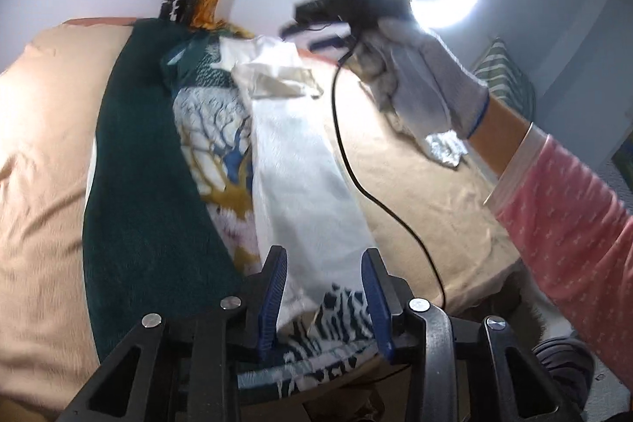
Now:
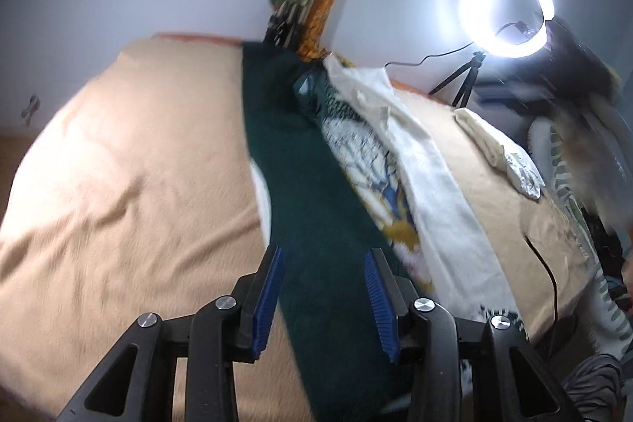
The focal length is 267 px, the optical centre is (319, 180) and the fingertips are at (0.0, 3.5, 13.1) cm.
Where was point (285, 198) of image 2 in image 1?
[111, 167]
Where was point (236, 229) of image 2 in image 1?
[68, 197]
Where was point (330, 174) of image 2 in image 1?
[165, 141]
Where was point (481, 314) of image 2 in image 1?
[332, 296]
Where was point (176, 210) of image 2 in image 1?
[31, 184]
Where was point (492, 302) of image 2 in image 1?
[352, 280]
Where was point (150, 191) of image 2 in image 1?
[18, 169]
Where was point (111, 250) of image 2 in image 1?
out of view
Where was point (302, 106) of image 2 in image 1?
[165, 76]
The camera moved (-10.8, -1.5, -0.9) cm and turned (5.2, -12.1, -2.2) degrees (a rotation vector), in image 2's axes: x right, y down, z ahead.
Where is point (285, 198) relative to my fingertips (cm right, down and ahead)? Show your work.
Same point in image 1: (111, 167)
Lens distortion: too large to triangulate
Depth by eye: about 22.0 cm
Right of the camera = (x - centre x) * depth / focal length = (285 - 319) * 22.0 / 267 = -2.8 cm
Down from the camera = (y - centre y) * depth / focal length = (198 - 180) * 22.0 / 267 = 1.5 cm
Offset = (right, down, depth) - fingertips = (-2.8, 1.5, 22.0) - (0.0, 3.5, 13.1) = (-2.8, -2.0, 8.9) cm
Is that point where the fingertips would close? no
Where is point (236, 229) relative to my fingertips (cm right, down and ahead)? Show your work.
Same point in image 1: (68, 197)
Lens distortion: too large to triangulate
Depth by eye: about 19.1 cm
Right of the camera: about -6.2 cm
Down from the camera: about 3.6 cm
Offset = (right, down, depth) - fingertips = (-6.2, 3.6, 19.1) - (0.0, 3.5, 13.1) = (-6.2, 0.1, 6.0) cm
Is that point where the fingertips would close? no
